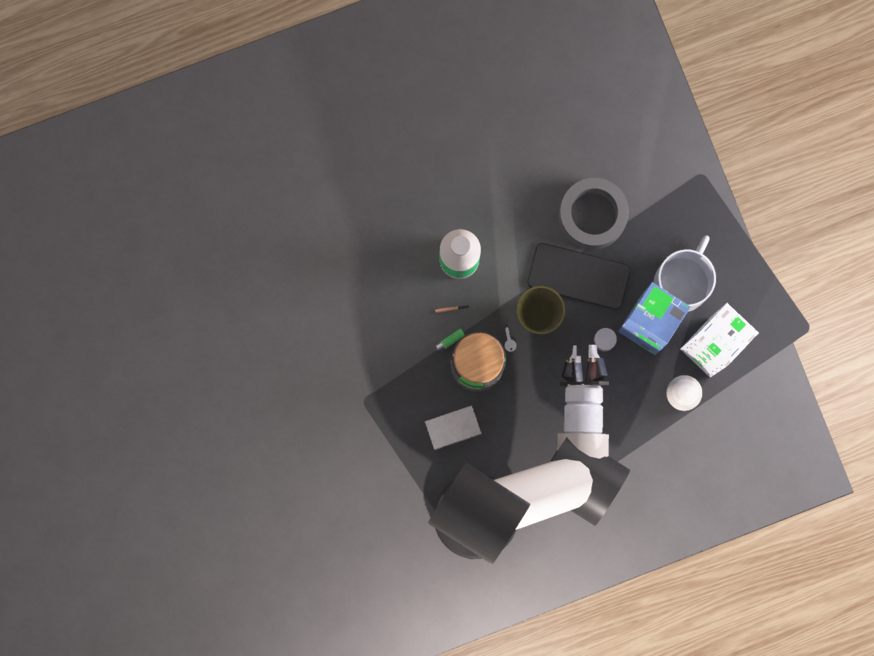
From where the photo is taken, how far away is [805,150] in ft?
14.421

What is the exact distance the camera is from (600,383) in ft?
11.210

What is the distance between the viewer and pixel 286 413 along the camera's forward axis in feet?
11.732

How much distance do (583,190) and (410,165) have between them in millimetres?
290

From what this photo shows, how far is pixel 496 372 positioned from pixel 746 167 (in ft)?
3.773

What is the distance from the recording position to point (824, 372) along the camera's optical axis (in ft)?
14.265

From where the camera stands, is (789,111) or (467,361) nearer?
(467,361)

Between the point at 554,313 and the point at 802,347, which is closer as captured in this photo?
the point at 554,313

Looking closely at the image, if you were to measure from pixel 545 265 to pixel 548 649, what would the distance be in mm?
1007

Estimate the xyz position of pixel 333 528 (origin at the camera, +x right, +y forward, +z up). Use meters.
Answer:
(-0.167, 3.556, -0.323)

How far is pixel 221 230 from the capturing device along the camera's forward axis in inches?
142.04

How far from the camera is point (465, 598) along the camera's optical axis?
354.5 cm

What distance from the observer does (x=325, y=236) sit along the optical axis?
11.835 ft

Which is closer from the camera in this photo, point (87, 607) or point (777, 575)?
point (87, 607)

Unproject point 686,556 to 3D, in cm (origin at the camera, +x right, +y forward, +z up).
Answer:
(40.3, 355.3, -36.9)

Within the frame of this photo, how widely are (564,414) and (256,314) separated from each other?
20.80 inches

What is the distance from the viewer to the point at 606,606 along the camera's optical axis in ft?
14.102
